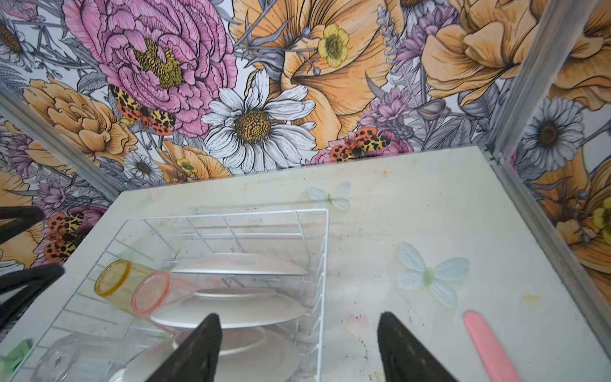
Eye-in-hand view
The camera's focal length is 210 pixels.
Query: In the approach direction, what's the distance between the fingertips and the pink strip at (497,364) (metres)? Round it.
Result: The pink strip at (497,364) is 0.09 metres ahead.
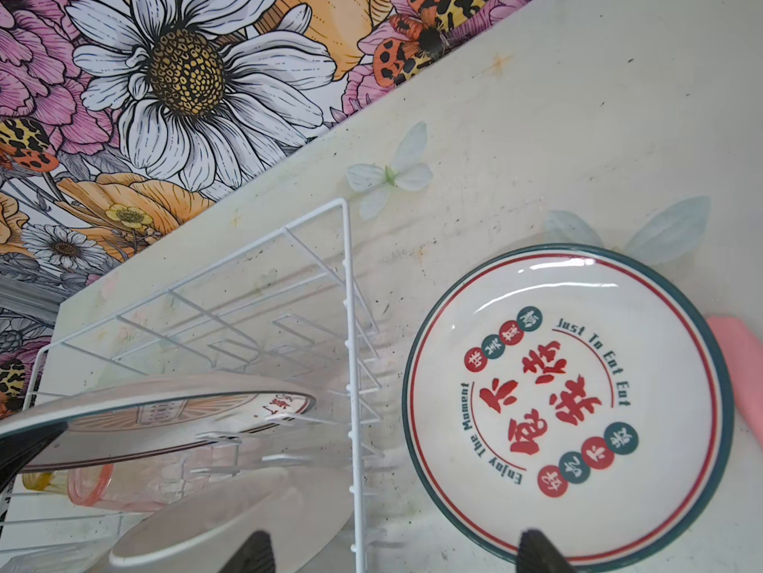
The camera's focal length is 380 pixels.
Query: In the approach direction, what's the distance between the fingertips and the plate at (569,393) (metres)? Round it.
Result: The plate at (569,393) is 0.15 metres ahead.
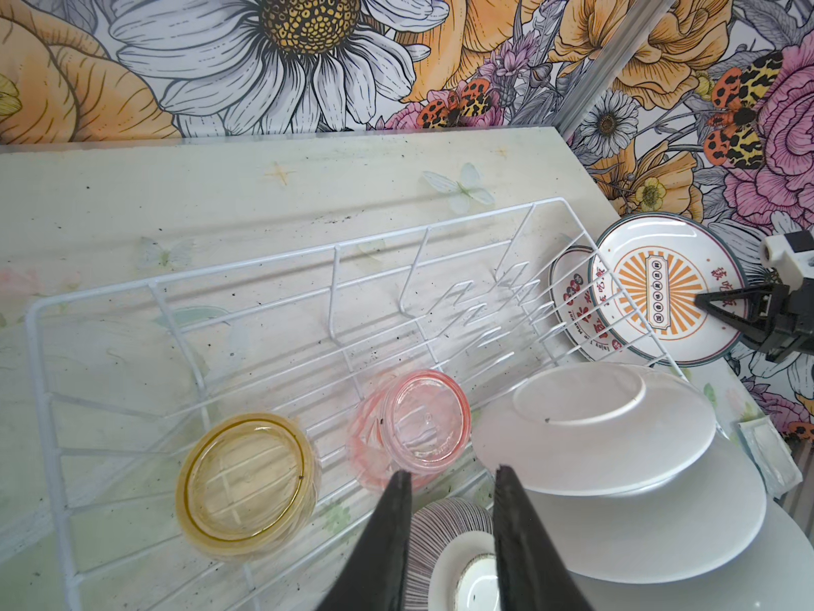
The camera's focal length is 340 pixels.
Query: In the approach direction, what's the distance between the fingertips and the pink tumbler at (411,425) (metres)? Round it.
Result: The pink tumbler at (411,425) is 0.10 metres ahead.
